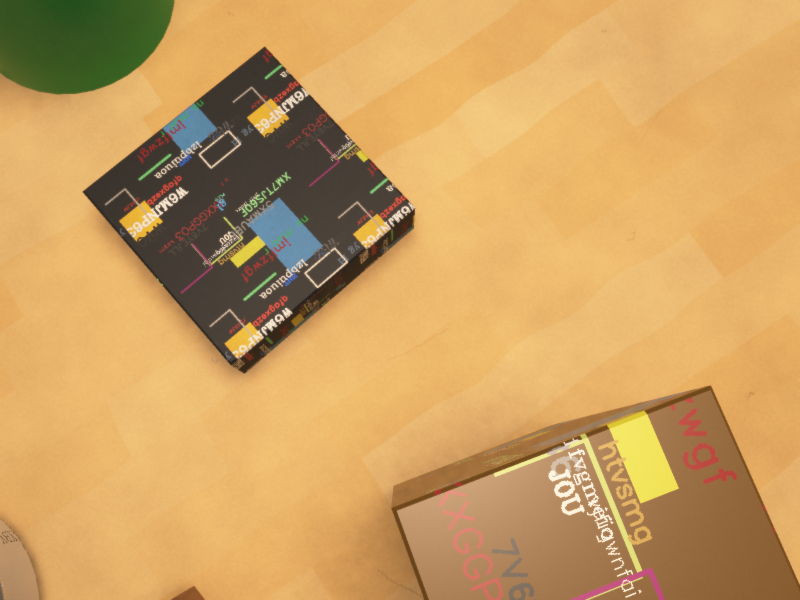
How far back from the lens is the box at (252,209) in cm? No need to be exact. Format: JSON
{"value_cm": 30}
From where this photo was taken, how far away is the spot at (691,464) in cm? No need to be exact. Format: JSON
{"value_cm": 15}
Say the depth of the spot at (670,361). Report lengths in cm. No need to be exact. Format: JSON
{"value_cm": 32}
